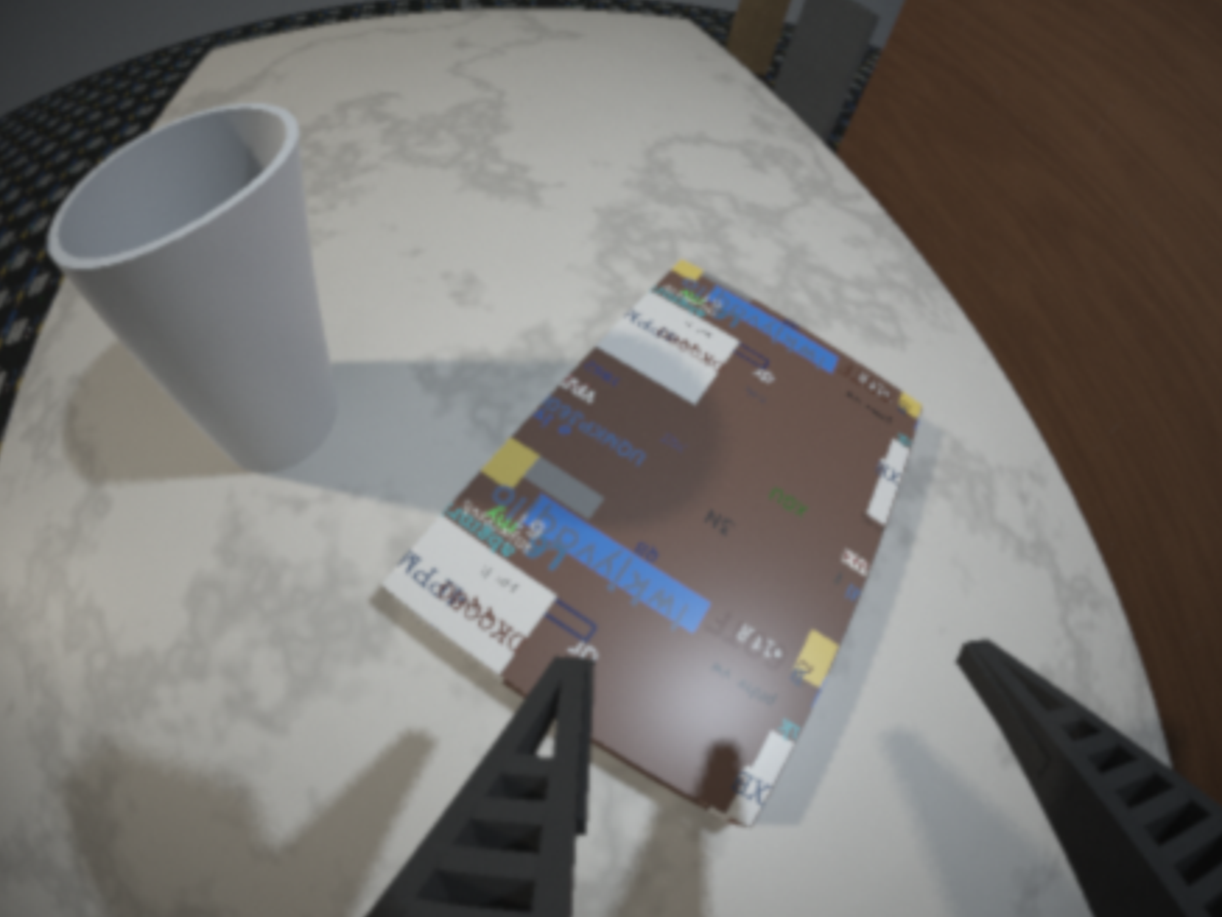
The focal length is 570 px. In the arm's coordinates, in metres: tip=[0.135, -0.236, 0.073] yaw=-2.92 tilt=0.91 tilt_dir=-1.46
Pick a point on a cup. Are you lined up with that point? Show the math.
Cup: pixel (211, 278)
Spot straight below the gripper: (684, 711)
Offset right in the picture ≈ -0.124 m
Offset up in the picture ≈ 0.069 m
Picture right, in the arm's axes = (cos(yaw), sin(yaw)) = (cos(-2.92), sin(-2.92)) = (-0.976, -0.220)
Picture up, in the arm's axes = (-sin(yaw), cos(yaw)) = (0.220, -0.976)
Move = offset right * picture right + offset up * picture up = -0.124 * (-0.976, -0.220) + 0.069 * (0.220, -0.976) = (0.136, -0.040) m
Goal = tip + move = (0.135, -0.236) + (0.136, -0.040) = (0.271, -0.276) m
Length of the move = sqrt(0.136^2 + (-0.040)^2) = 0.142 m
Lined up (within 0.02 m)? 0.142 >= 0.02, so no
